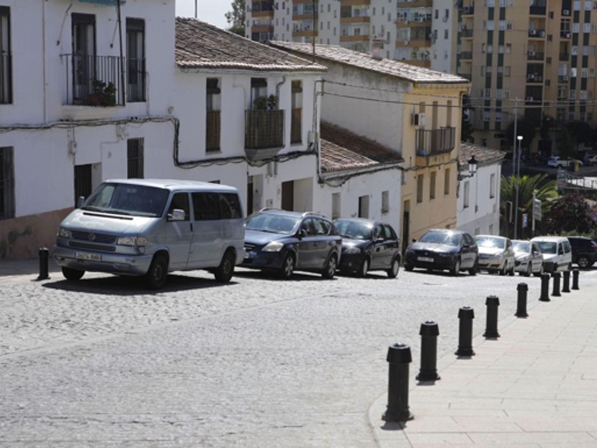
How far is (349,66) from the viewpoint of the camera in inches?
1675

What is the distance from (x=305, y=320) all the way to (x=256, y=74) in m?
17.4

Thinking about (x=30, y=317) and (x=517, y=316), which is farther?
(x=517, y=316)

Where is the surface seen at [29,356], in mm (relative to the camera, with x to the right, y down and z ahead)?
(-2934, 1439, 11560)

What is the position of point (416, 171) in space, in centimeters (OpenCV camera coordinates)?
(487, -217, 4392)

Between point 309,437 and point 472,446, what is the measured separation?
128cm

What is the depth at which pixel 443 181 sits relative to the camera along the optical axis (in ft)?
158

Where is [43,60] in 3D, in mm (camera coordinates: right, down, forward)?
(-5501, -3531, 22903)

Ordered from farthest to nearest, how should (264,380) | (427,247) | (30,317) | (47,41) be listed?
(427,247) > (47,41) > (30,317) > (264,380)

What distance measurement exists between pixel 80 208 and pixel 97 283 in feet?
4.29

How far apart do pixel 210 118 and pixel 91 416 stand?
70.2ft

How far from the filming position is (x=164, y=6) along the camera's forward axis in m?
27.6

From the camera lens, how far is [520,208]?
68.6 meters

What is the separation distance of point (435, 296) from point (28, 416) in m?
13.4

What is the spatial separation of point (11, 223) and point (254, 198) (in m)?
11.7

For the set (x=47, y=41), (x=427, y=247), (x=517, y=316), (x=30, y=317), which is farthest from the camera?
(x=427, y=247)

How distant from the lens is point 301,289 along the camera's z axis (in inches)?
808

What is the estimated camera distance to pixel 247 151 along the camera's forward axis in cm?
3143

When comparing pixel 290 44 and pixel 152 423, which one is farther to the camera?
pixel 290 44

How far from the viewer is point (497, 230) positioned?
59.8 metres

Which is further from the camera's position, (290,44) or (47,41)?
(290,44)

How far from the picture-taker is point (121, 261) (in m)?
16.8

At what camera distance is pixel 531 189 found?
68803 millimetres
